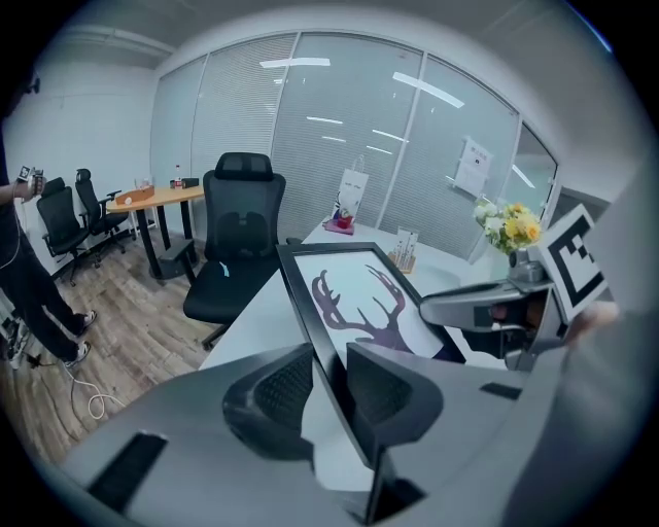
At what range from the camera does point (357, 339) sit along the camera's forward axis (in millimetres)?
120

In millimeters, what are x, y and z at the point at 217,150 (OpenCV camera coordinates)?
(-1217, -1245, 1250)

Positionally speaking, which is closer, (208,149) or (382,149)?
(382,149)

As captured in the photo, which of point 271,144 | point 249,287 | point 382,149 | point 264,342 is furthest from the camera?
point 271,144

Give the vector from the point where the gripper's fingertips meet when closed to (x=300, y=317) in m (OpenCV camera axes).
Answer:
(-0.033, -0.009, 0.016)

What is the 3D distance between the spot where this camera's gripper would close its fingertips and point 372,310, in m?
0.045

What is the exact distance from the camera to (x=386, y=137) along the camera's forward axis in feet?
3.311

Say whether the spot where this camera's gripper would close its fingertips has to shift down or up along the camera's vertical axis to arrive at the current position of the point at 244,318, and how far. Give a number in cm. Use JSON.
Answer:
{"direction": "down", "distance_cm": 3.9}

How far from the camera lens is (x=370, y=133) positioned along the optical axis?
1.020m

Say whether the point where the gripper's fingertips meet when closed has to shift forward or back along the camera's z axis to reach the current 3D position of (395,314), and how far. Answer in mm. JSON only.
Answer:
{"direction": "forward", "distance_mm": 36}

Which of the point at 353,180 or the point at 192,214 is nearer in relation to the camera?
the point at 353,180

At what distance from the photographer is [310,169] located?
1252 mm

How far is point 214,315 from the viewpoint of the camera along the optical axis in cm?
54.9

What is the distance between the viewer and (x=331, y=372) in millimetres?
102

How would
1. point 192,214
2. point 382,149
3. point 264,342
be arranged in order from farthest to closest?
point 192,214 → point 382,149 → point 264,342

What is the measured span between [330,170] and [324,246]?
4.373 feet

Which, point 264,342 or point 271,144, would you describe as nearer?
point 264,342

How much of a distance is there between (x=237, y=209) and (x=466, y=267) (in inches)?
57.59

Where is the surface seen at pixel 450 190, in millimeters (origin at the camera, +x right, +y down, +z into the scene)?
(1070, -654, 1096)

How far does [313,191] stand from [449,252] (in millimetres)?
1465

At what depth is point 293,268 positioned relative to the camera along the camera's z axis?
0.468 ft

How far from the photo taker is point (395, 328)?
0.138 m

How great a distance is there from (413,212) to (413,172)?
0.348m

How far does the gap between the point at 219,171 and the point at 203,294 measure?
2.394 feet

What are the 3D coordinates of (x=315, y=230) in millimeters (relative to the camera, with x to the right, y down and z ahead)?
(-62, -154, 680)

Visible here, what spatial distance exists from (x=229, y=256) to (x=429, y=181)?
165.5 cm

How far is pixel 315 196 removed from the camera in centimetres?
135.9
